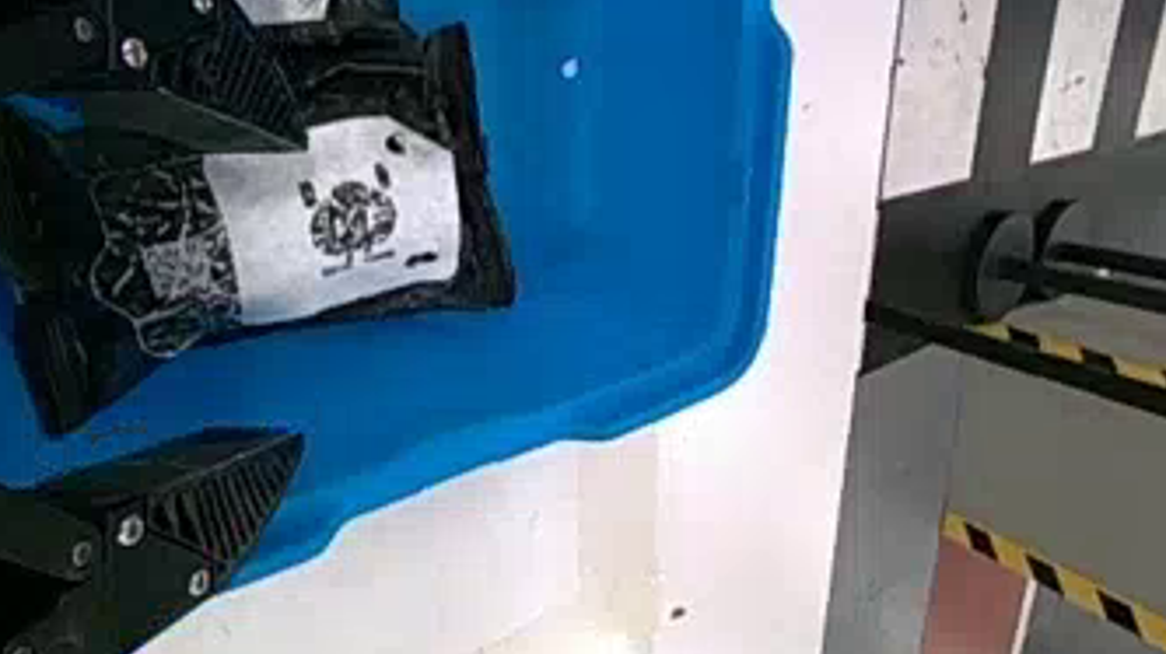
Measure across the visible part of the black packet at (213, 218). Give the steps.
Real size ~ 12.6 cm
Edge pixels: (11, 276), (482, 141)
Size in pixels = sqrt((482 - 11)**2 + (276 - 141)**2) = 490 px
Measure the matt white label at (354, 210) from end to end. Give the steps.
Real size ~ 6.4 cm
Edge pixels: (230, 243), (457, 184)
Size in pixels = sqrt((457 - 230)**2 + (243 - 184)**2) = 235 px
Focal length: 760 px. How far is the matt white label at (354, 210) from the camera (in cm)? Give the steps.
Depth = focal length * real size / size in pixels = 760 * 6.4 / 235 = 20.7 cm
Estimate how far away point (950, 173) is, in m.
1.92
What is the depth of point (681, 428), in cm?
37.2
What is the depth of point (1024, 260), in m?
2.12
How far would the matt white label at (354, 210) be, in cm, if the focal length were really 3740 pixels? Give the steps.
Depth = focal length * real size / size in pixels = 3740 * 6.4 / 235 = 101.9 cm
